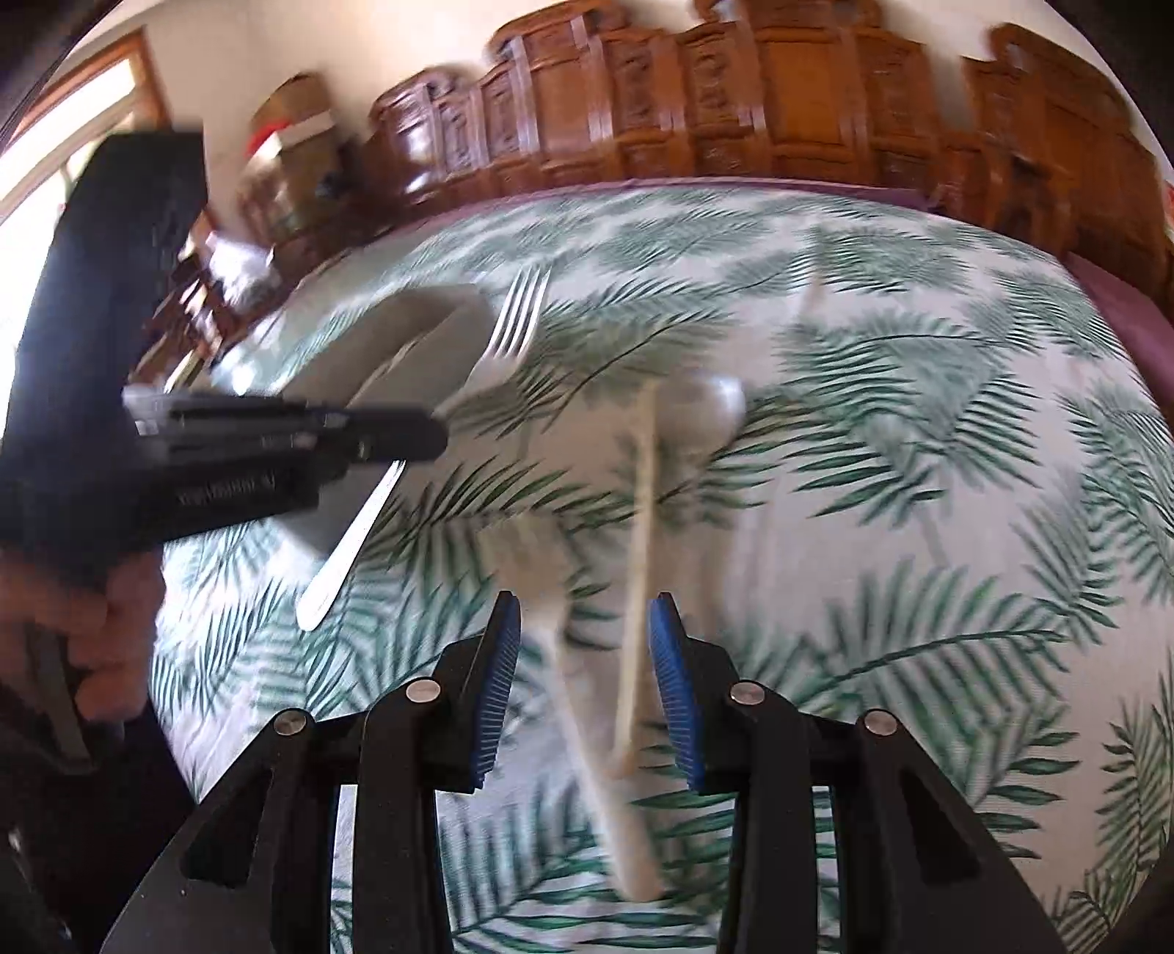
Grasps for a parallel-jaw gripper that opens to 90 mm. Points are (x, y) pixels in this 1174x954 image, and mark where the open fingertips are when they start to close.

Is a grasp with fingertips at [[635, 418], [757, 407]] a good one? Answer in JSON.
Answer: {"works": true}

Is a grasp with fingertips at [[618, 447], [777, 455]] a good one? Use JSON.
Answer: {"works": false, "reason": "slips"}

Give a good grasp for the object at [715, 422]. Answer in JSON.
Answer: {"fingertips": [[631, 424], [763, 414]]}

